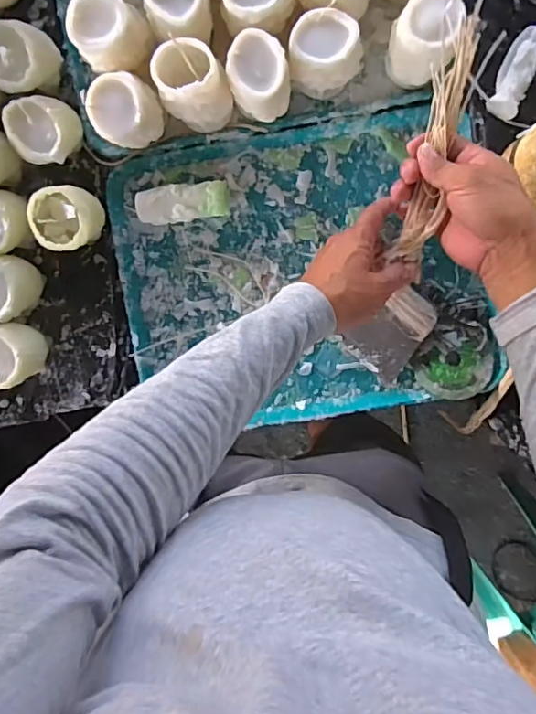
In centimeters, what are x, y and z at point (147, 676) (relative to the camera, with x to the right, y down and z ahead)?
(-6.1, 16.1, 29.3)

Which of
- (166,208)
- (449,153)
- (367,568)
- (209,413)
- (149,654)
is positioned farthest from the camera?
(166,208)

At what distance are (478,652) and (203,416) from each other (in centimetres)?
21.2

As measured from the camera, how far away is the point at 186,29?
493 mm

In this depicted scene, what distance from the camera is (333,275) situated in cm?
42.5

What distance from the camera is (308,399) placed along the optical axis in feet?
2.154

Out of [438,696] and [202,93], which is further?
[202,93]

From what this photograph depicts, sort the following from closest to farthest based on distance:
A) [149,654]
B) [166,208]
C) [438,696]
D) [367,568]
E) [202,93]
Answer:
[438,696] → [149,654] → [367,568] → [202,93] → [166,208]

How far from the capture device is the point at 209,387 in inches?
15.25

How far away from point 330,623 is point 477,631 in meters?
0.108

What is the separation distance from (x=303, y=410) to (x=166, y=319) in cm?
20.1

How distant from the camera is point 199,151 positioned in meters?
0.589

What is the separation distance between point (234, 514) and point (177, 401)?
0.286 feet

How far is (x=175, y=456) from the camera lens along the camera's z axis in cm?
37.0

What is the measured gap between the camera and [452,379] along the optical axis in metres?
0.626

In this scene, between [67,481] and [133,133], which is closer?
[67,481]

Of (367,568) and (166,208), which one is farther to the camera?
(166,208)

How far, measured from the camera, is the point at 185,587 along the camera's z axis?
12.72 inches

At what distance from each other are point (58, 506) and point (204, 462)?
0.102 m

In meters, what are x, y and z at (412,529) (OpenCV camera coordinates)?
(0.137, 0.160, 0.515)

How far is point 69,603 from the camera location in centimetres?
28.7

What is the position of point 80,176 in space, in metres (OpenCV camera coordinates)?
(-0.231, -0.222, 0.622)

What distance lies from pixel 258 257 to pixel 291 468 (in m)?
0.246
